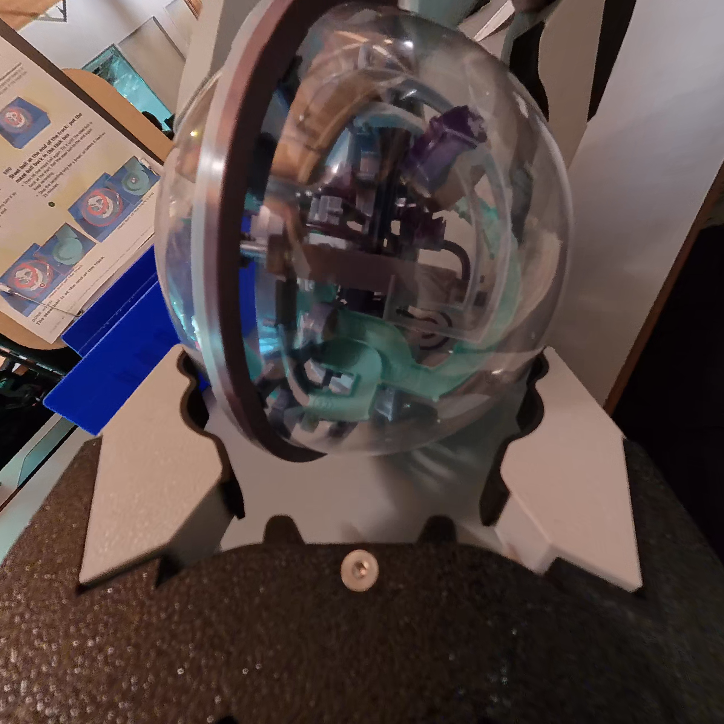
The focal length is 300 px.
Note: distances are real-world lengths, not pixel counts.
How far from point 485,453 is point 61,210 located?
576 millimetres

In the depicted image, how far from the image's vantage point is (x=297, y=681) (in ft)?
0.129

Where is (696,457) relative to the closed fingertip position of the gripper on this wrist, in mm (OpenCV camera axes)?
(184, 67, 15)

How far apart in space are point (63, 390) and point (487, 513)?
0.320 metres

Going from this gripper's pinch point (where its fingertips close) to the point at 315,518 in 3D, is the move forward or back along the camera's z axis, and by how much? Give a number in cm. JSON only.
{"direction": "forward", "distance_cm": 2.3}

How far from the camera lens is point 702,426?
0.172 m

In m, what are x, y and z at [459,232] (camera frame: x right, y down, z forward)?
(0.026, -0.035, 0.082)

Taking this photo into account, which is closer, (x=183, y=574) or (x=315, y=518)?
(x=183, y=574)

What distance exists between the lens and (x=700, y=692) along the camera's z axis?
4.1 cm

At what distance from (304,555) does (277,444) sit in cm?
4.6

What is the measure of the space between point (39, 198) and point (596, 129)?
621mm

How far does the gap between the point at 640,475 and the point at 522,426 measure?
0.032 metres

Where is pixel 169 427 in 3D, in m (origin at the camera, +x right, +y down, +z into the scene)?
(-0.052, 0.018, 0.082)

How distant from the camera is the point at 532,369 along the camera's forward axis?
117mm

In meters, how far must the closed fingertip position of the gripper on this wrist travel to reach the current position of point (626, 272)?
0.144

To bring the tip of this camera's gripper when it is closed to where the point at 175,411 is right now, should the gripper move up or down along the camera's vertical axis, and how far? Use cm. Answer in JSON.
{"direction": "down", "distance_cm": 2.9}

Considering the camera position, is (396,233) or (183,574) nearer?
(183,574)

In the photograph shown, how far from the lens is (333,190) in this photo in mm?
74

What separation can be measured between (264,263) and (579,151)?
0.282 m

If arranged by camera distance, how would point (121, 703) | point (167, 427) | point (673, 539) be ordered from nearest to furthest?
point (121, 703) < point (673, 539) < point (167, 427)

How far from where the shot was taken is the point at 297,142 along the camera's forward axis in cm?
7.0

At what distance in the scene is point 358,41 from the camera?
2.93 inches

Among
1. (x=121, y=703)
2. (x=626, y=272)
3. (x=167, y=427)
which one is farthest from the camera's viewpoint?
(x=626, y=272)

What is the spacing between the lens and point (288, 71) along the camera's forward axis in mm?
68

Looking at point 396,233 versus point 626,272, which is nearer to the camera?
point 396,233

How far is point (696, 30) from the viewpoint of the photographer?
238 mm

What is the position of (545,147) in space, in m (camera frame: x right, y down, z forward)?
(0.053, -0.062, 0.087)
